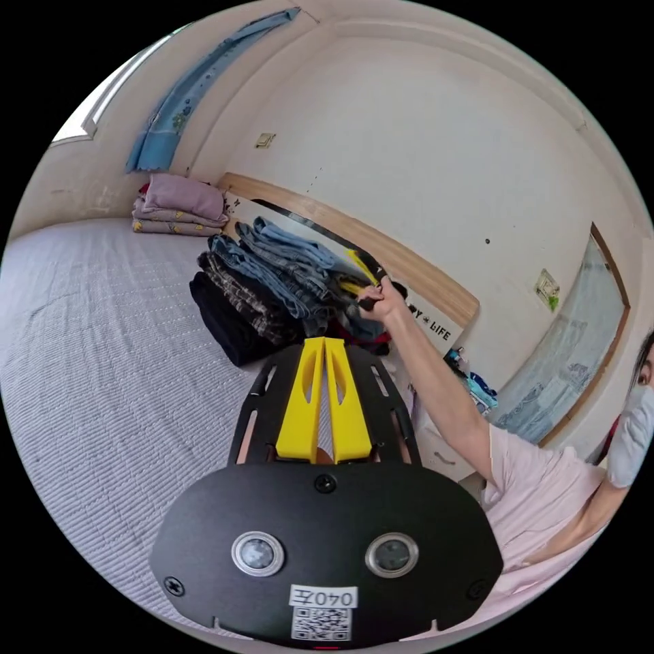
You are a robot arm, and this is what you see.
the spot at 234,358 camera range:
42.3 cm.
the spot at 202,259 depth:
46.9 cm.
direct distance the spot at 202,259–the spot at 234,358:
31.8 cm.
